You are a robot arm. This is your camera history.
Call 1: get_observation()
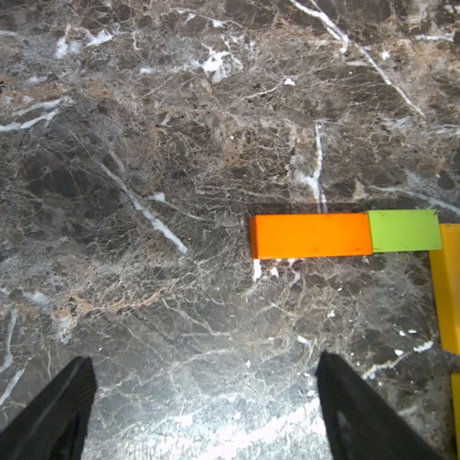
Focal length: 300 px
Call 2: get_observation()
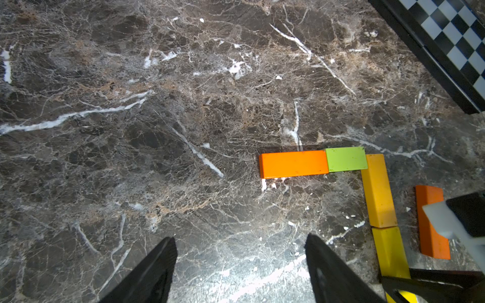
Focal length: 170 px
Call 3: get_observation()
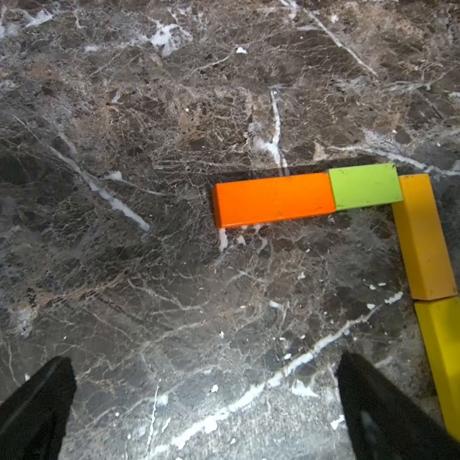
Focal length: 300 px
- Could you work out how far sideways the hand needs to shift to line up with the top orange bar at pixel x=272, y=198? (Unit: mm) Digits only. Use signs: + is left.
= -51
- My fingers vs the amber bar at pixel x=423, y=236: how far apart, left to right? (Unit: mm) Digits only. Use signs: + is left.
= -172
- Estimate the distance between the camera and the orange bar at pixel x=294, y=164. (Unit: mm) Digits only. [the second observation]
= 215
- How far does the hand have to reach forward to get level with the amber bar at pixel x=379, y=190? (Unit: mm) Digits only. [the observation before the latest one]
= 117
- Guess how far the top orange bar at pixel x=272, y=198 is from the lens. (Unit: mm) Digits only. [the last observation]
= 210
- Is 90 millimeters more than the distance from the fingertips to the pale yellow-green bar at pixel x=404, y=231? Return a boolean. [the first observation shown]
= False
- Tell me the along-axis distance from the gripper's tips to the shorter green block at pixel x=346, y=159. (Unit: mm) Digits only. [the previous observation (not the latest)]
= 135
